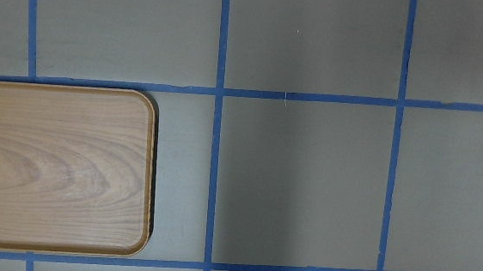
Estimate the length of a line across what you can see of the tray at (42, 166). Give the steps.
Actual size ≈ 22.4 cm
Edge pixels: (37, 251), (46, 84)
Size in pixels = √((46 − 37)² + (251 − 84)²) = 167 px
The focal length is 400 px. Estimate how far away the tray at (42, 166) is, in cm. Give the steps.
Depth = focal length × actual size / size in pixels = 400 × 22.4 / 167 = 53.7 cm
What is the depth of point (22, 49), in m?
0.507
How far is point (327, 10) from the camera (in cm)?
51.2
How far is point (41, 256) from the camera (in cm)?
54.0
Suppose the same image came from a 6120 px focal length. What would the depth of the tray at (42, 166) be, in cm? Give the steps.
Depth = focal length × actual size / size in pixels = 6120 × 22.4 / 167 = 820.9 cm
